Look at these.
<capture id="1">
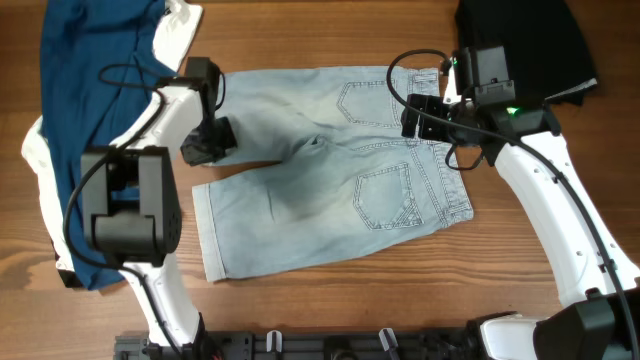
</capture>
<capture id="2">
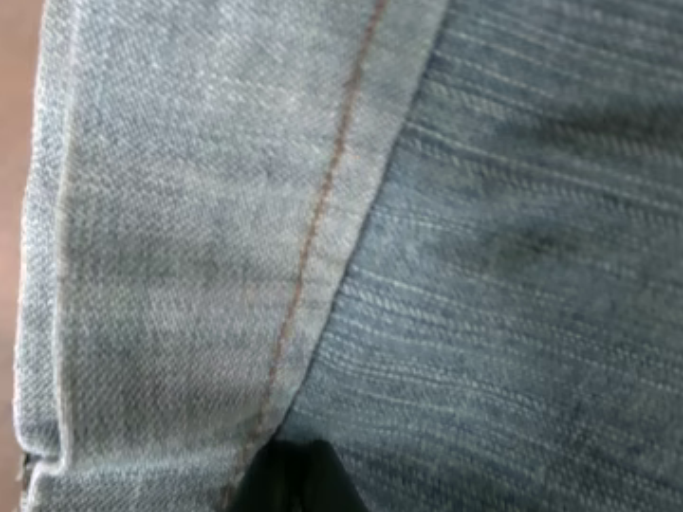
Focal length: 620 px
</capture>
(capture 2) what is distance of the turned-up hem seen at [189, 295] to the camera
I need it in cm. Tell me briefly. Maybe 7.9cm.
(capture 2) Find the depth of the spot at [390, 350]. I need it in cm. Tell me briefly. Depth: 8.4cm.
